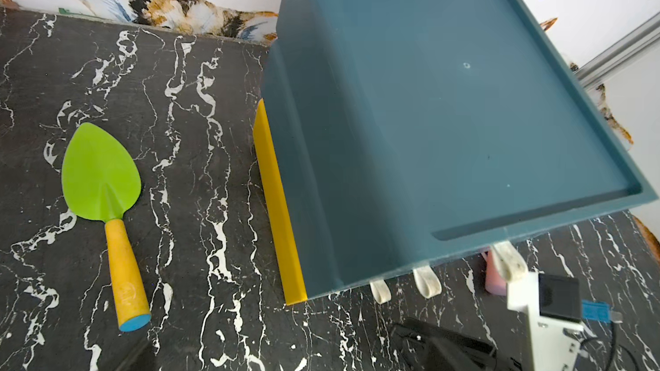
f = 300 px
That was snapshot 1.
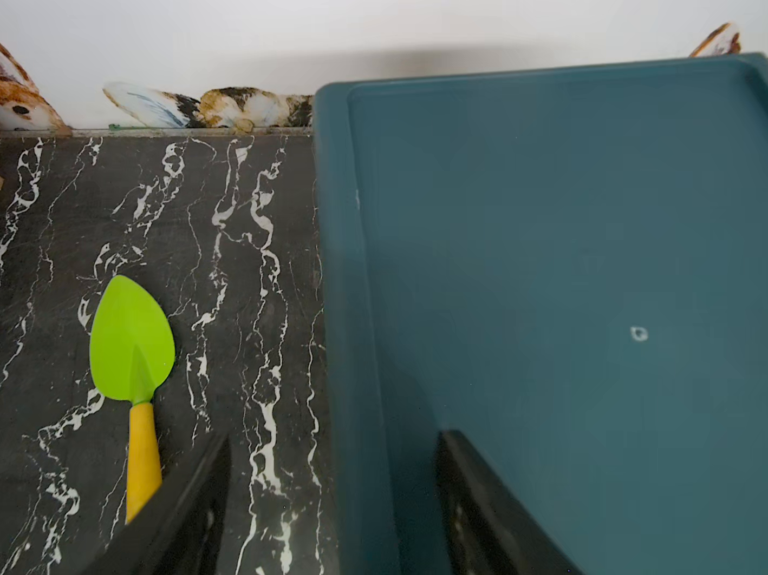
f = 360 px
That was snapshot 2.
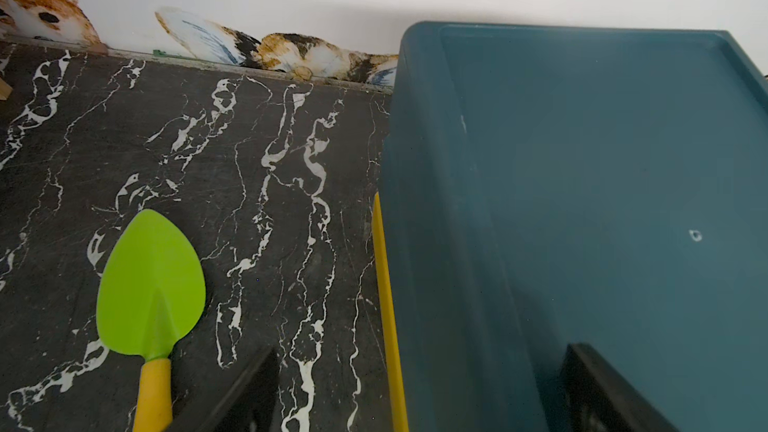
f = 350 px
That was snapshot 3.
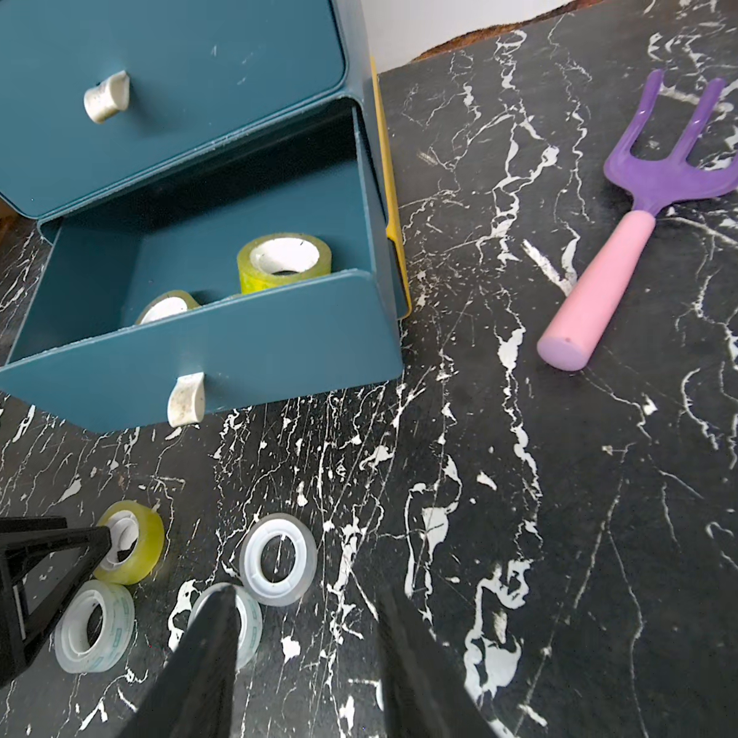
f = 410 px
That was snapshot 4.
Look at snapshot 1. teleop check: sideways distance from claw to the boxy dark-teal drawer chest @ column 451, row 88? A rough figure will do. 0.09 m right
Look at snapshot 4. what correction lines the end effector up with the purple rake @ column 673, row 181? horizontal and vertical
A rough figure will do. 0.22 m right; 0.07 m up
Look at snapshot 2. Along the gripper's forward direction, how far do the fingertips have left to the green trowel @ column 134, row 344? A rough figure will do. 0.19 m
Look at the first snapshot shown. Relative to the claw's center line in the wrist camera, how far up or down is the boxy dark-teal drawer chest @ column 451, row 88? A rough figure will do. 0.06 m up
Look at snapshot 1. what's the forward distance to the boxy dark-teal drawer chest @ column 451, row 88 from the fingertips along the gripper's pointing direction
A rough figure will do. 0.12 m
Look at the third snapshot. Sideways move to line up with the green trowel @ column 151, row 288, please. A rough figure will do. 0.21 m left
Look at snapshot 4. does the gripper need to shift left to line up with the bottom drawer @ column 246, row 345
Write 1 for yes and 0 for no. 1
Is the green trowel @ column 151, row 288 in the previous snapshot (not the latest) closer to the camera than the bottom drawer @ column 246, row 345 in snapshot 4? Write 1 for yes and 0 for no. 0
